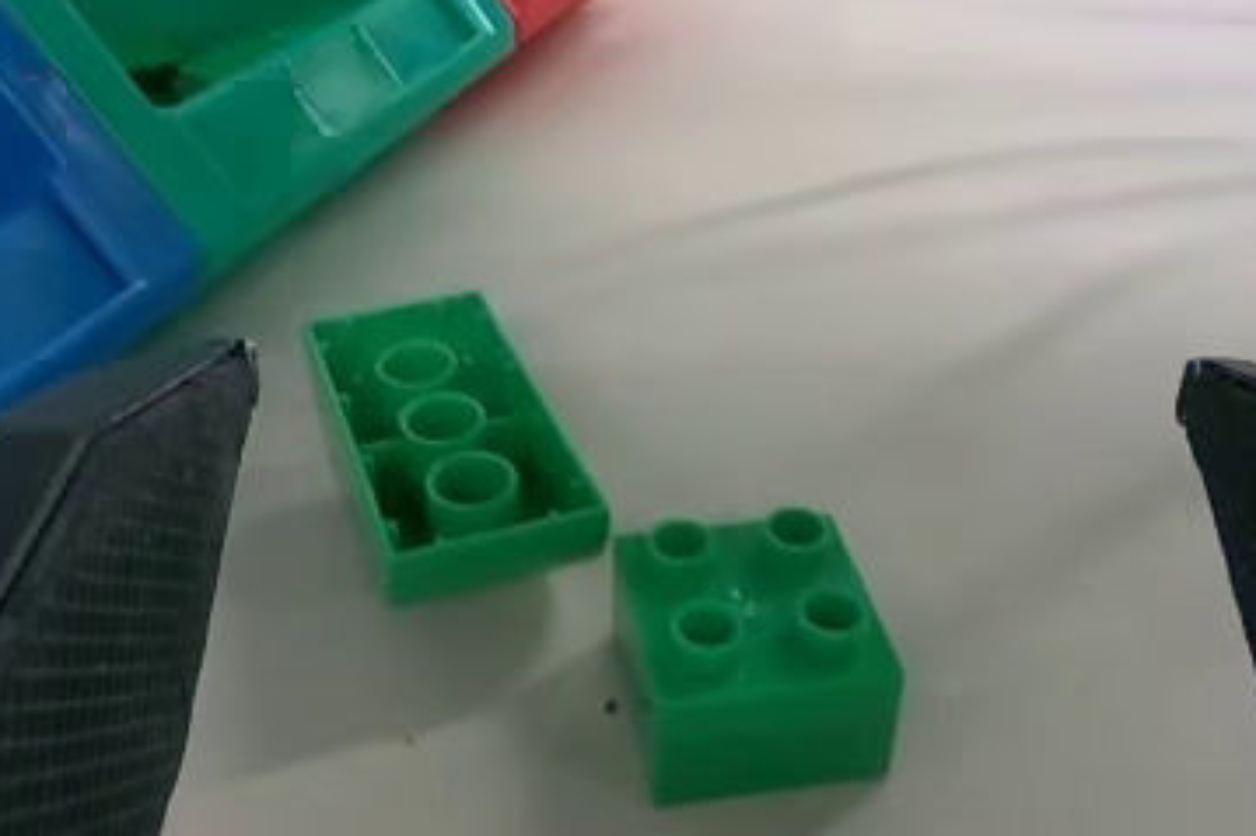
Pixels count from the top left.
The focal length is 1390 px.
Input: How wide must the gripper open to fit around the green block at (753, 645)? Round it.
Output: 0.03 m
